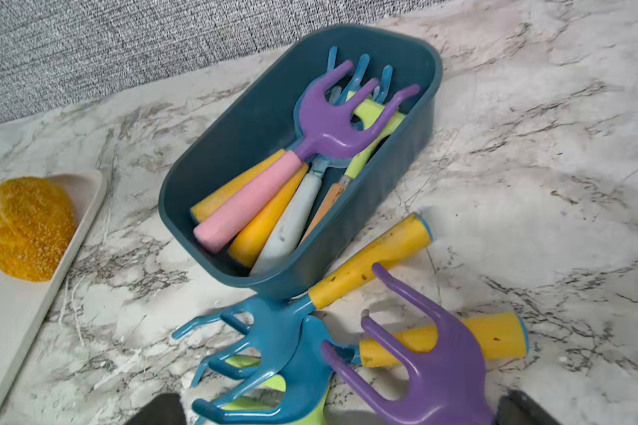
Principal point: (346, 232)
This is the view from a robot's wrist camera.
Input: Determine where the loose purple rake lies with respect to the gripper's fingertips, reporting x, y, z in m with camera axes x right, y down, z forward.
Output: (0.058, 0.035, 0.102)
